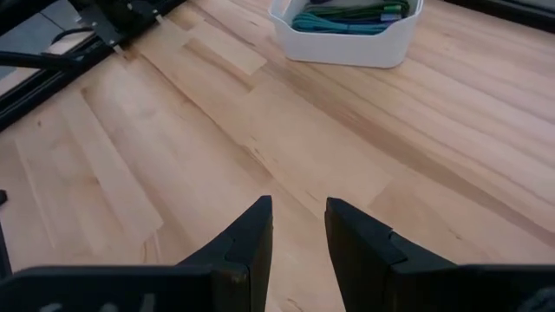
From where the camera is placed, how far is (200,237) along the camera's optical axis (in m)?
0.337

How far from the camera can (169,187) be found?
1.256 feet

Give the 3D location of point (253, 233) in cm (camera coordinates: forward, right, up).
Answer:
(7.3, -0.6, -2.0)

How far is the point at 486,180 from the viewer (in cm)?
29.7

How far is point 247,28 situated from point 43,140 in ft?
1.368

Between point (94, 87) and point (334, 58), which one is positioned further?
point (94, 87)

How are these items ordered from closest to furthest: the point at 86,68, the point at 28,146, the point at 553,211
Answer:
1. the point at 553,211
2. the point at 28,146
3. the point at 86,68

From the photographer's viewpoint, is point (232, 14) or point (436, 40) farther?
point (232, 14)

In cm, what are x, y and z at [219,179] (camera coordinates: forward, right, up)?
(37.1, -7.5, -2.9)

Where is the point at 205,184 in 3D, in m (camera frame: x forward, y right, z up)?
(0.372, -0.094, -0.035)

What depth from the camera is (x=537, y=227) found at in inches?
10.47

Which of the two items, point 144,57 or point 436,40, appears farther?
point 144,57

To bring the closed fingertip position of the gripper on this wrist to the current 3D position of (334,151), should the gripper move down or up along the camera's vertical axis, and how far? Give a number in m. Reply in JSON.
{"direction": "up", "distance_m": 0.027}

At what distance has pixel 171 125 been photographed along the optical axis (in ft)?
1.444

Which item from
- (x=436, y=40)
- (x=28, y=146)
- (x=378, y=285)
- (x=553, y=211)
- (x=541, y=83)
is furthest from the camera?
(x=28, y=146)

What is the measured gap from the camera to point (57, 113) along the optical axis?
1.722 ft

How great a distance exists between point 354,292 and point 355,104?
333 mm

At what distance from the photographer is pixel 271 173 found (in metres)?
0.358

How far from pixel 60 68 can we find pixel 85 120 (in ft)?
0.487

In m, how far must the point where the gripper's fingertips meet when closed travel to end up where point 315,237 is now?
0.212

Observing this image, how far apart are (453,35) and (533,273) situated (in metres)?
0.469

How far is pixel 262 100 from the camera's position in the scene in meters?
0.422

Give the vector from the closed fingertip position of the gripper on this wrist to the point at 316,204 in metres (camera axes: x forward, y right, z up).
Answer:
(0.217, 0.036, -0.035)

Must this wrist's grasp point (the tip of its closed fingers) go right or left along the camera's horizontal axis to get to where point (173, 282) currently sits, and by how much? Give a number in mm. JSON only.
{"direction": "left", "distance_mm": 23}

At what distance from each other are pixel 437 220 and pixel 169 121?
391 mm

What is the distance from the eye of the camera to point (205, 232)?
33.9cm

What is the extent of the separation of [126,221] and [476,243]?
0.407 metres
